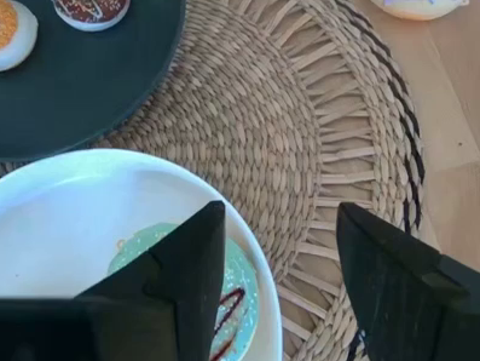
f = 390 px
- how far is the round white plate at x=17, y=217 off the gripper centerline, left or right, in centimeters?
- Left 14.5 cm
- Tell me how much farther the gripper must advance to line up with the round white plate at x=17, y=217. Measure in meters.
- Around 0.106 m
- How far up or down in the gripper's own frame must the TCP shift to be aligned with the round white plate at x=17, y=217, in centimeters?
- Down 5.6 cm
